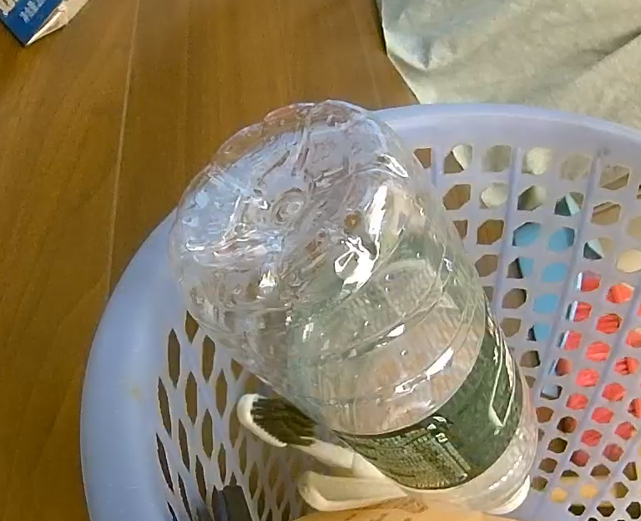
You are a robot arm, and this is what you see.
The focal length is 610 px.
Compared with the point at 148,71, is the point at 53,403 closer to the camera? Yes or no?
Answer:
Yes.
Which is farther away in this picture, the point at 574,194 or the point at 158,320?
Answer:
point at 574,194
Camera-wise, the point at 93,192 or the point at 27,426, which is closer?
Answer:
point at 27,426
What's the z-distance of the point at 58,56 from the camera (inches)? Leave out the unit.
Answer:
11.4
